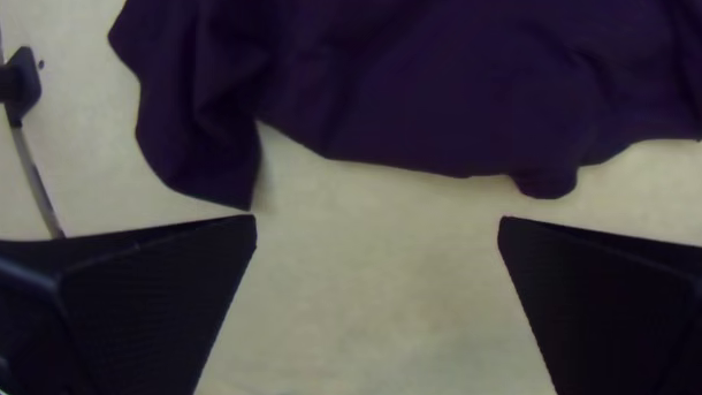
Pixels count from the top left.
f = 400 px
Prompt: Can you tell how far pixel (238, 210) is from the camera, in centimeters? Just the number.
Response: 22.7

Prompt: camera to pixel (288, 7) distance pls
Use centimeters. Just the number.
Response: 17.1

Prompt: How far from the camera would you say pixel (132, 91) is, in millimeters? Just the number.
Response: 213

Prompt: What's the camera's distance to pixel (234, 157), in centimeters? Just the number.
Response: 19.9

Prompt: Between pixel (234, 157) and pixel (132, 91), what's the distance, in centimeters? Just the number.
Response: 8.8

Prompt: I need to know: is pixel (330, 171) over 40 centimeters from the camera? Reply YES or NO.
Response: NO

